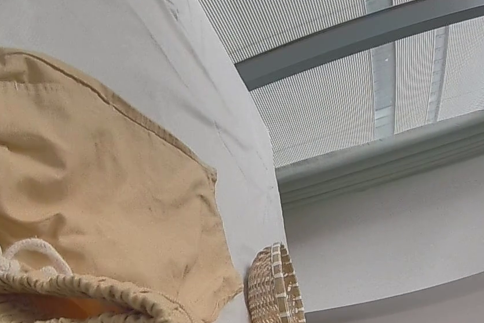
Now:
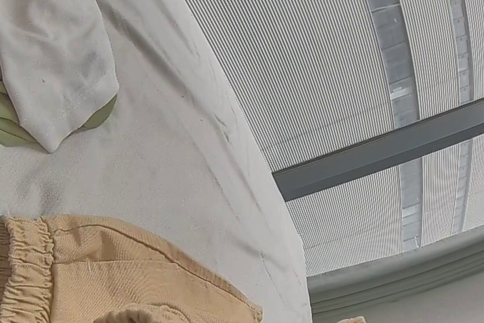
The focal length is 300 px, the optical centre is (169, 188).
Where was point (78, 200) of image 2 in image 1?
[6, 38]
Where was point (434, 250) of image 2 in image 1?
[399, 140]
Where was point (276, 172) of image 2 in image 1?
[239, 63]
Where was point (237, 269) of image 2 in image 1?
[188, 131]
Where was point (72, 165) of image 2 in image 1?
[1, 12]
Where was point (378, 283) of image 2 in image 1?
[345, 171]
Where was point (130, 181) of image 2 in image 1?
[61, 32]
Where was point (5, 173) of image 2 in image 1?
out of view
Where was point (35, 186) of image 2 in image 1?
out of view
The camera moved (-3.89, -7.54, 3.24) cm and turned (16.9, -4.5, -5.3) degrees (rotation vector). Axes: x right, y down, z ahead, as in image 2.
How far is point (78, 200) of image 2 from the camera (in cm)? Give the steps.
Same point in image 1: (6, 38)
Lens distortion: too large to triangulate
Estimated depth ~ 22.8 cm
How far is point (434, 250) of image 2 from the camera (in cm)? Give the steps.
Same point in image 1: (399, 140)
Lens distortion: too large to triangulate
Estimated depth ~ 136.2 cm
